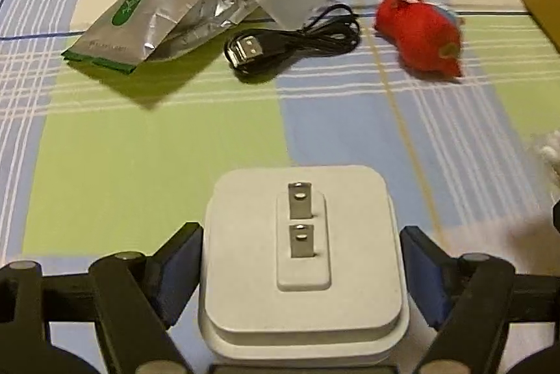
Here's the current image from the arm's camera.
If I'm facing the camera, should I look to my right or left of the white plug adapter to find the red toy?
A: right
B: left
B
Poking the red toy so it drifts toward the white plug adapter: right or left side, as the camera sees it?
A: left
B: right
B
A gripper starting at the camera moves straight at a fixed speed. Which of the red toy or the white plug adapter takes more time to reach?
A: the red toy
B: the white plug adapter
A
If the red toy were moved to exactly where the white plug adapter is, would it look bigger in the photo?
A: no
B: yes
B
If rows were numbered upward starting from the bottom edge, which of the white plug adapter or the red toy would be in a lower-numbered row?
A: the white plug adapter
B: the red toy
A
